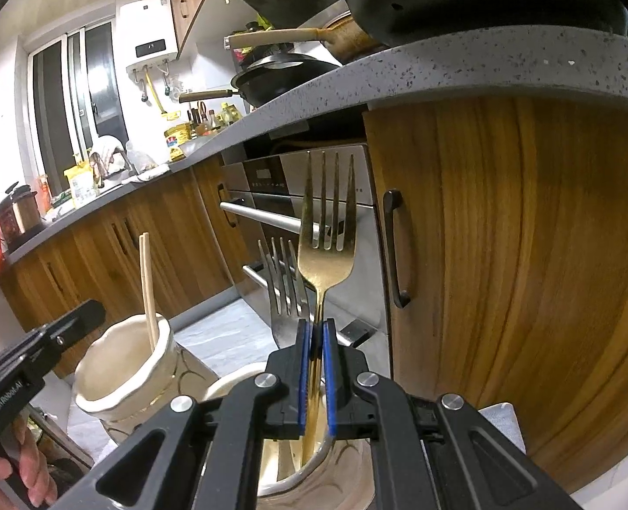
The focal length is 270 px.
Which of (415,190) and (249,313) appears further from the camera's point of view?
(249,313)

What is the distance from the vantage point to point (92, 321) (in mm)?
124

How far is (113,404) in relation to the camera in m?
0.09

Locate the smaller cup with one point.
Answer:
(317, 501)

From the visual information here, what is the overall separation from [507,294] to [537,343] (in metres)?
0.06

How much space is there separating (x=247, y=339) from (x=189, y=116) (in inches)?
51.14

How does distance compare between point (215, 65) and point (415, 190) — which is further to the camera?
point (215, 65)

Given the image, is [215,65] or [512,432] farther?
[215,65]

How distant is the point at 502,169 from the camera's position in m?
0.17

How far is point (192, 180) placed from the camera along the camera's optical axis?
1.13 meters

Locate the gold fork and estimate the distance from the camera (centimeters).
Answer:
(325, 265), 14.3 centimeters

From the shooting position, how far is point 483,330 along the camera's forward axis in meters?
0.24

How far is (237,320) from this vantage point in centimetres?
125.3

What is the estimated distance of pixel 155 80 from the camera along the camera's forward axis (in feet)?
4.04

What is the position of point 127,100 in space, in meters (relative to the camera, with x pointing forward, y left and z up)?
(1.208, 1.198, 1.007)

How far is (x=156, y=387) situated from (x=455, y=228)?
26.7 cm

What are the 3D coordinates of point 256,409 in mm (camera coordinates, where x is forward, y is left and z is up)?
(66, 16, -44)

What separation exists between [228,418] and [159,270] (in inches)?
50.41

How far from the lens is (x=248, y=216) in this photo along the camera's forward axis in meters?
0.56
